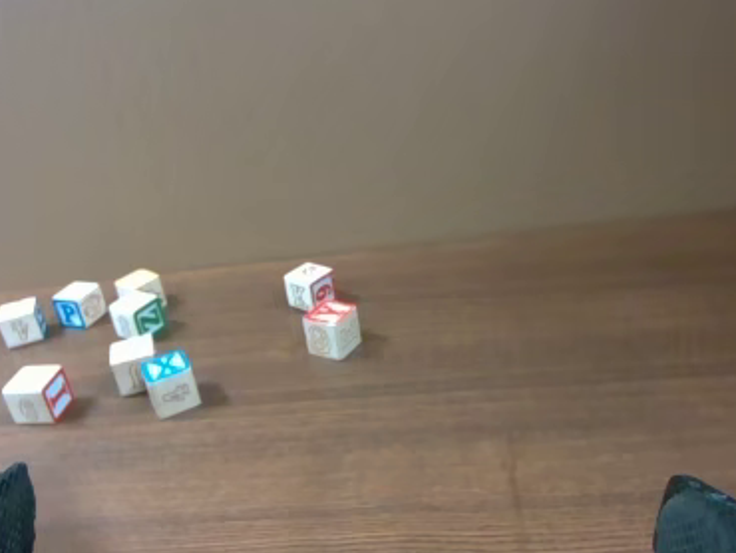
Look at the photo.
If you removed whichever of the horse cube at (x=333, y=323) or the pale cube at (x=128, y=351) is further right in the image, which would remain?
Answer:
The pale cube.
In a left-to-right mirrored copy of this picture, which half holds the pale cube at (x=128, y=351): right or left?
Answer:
Right.
